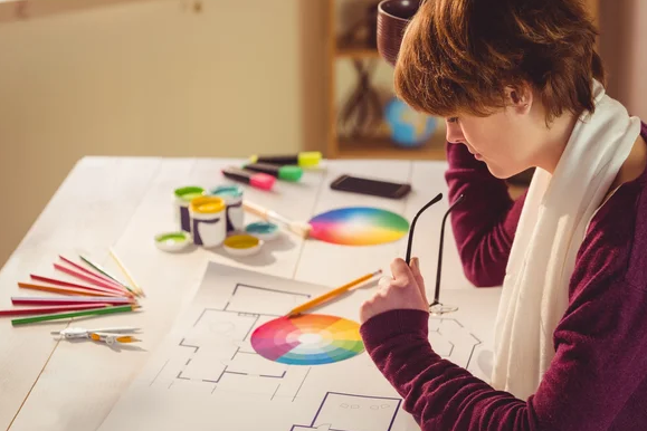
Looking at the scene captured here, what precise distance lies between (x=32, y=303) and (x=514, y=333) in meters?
0.69

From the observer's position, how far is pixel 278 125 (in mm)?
3236

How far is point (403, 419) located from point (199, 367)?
0.28 m

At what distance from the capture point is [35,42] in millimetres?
2762

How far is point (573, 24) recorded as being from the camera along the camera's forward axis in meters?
0.95

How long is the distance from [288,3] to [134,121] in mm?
621

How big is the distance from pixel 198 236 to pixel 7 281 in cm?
30

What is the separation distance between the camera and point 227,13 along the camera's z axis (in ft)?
10.0

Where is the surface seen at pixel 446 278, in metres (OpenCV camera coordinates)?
(0.19, 0.10, 1.46)

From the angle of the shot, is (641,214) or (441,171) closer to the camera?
(641,214)

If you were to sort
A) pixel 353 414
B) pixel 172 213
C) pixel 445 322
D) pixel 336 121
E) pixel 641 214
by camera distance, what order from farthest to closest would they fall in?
pixel 336 121, pixel 172 213, pixel 445 322, pixel 353 414, pixel 641 214

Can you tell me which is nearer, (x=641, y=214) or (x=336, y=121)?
(x=641, y=214)

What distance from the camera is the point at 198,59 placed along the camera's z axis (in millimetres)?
3077

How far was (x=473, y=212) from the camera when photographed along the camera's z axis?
1.43 meters

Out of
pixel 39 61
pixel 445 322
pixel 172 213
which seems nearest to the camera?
pixel 445 322

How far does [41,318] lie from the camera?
1343 millimetres

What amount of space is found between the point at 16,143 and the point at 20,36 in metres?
0.31

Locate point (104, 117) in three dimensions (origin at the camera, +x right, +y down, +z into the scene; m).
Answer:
(-0.68, -0.30, 2.97)

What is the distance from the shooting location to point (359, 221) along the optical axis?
1646 millimetres

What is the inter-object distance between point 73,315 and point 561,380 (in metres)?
0.72

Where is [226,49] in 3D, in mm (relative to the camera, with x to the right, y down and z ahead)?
(-313, -535, 3100)

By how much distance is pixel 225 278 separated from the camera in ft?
4.77

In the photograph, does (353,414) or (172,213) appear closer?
(353,414)
